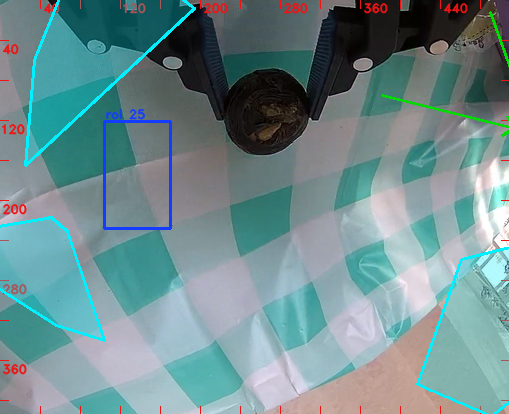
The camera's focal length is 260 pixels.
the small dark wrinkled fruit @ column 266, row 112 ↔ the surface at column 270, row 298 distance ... 0.189m.
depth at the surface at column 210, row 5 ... 0.092m.
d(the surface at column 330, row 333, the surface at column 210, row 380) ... 0.131m.
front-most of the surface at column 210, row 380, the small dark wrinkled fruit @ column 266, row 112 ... The small dark wrinkled fruit @ column 266, row 112.
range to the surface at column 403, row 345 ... 0.709m.
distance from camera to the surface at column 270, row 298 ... 0.240m.
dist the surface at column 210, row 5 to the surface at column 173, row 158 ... 0.090m.
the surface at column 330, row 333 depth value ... 0.244m.
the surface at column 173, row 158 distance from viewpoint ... 0.149m.
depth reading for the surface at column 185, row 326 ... 0.197m.
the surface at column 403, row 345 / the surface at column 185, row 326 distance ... 0.868m.
